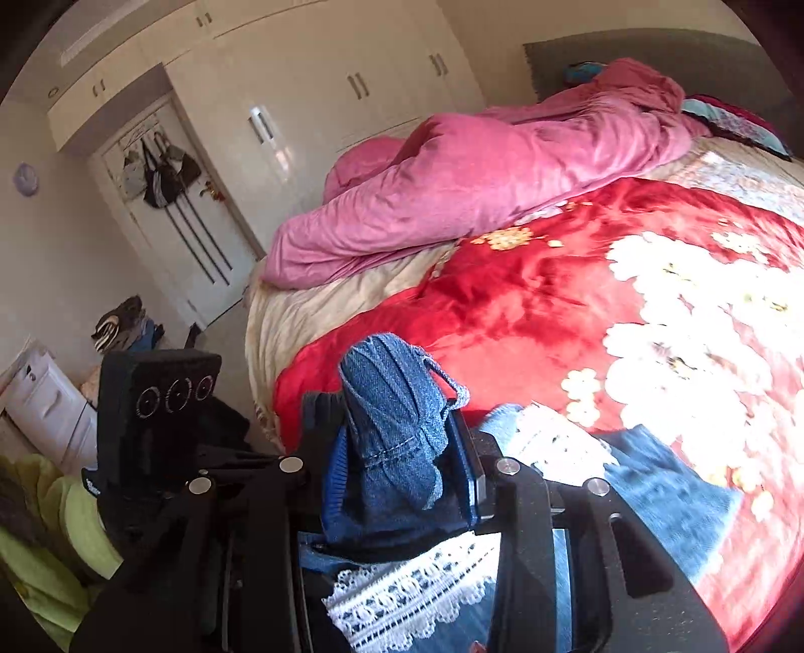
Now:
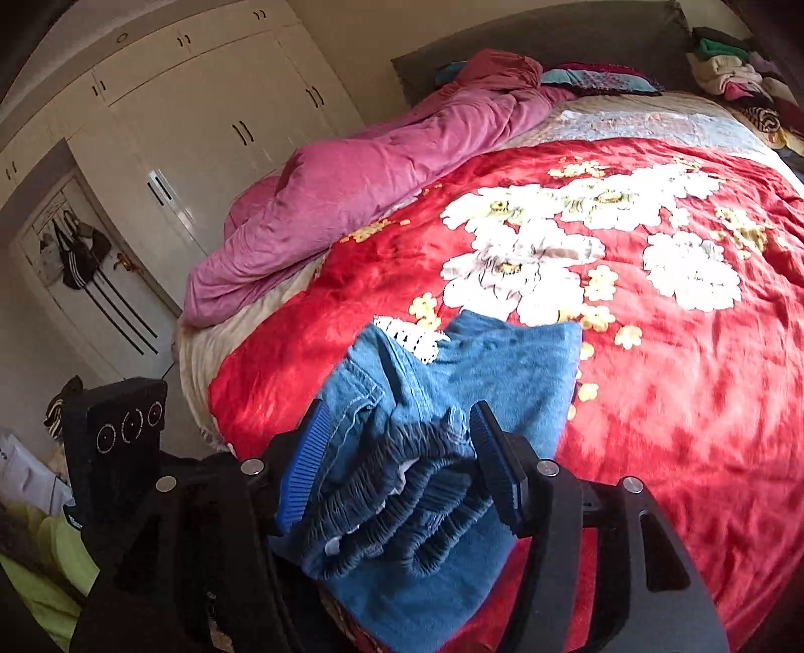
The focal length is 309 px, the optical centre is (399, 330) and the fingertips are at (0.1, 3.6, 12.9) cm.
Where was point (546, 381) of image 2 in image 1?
[696, 557]
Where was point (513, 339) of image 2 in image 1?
[684, 490]
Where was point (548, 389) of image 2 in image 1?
[693, 568]
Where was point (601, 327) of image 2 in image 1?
[748, 487]
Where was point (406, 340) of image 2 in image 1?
[568, 452]
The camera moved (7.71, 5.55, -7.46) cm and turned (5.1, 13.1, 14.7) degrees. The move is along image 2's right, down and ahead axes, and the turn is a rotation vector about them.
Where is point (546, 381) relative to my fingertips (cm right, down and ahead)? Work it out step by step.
Match in image 1: (696, 557)
Lens distortion: too large to triangulate
Depth ≈ 16.7 cm
Right of the camera ≈ 8.8 cm
Down from the camera ≈ 3.0 cm
From the fingertips = (right, down, depth) - fingertips = (8.8, 3.0, 16.7) - (0.1, 3.6, 12.9) = (8.7, -0.6, 3.8) cm
Would closing now pinch that exact spot? no
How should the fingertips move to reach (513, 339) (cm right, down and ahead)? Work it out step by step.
Match in image 1: (684, 490)
Lens distortion: too large to triangulate
Depth ≈ 19.8 cm
Right of the camera ≈ 7.7 cm
Down from the camera ≈ 0.6 cm
From the fingertips = (right, down, depth) - fingertips = (7.7, 0.6, 19.8) - (0.1, 3.6, 12.9) = (7.6, -3.0, 6.9) cm
Would closing now pinch that exact spot? no
